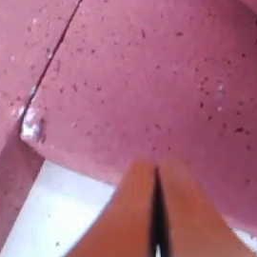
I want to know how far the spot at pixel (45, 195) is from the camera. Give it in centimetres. About 21.7cm from the camera.
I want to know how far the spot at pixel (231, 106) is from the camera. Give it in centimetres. About 16.8cm from the camera.
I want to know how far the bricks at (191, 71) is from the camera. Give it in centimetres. About 17.2cm from the camera.
